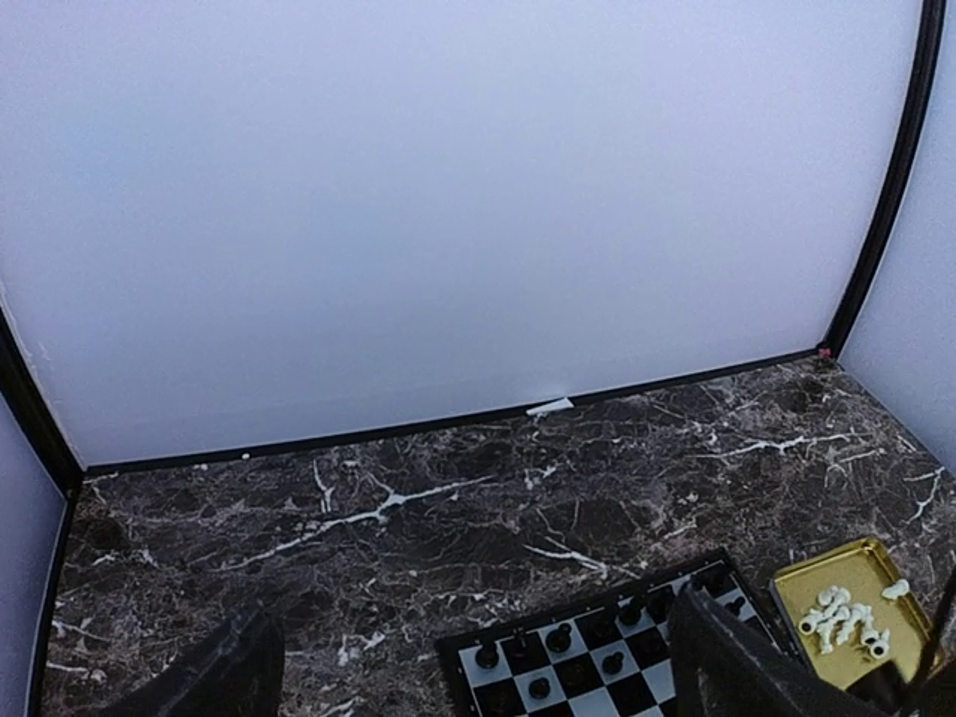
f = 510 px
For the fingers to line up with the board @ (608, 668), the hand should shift 2.0cm right.
